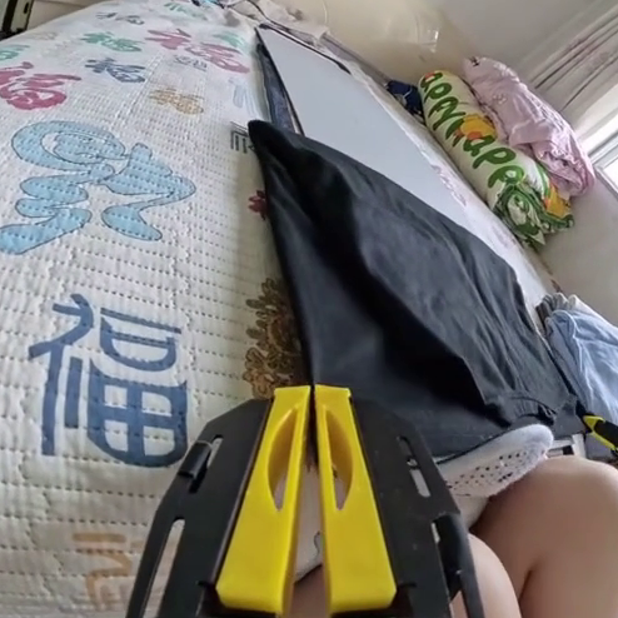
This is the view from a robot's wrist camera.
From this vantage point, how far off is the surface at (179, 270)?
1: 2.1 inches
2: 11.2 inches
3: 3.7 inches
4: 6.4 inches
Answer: 2
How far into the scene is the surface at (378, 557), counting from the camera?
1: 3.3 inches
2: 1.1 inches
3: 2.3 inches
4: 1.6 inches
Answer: 3
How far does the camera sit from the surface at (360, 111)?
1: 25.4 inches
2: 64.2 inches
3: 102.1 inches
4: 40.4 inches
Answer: 4
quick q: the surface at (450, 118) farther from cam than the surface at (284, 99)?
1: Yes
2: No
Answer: 1
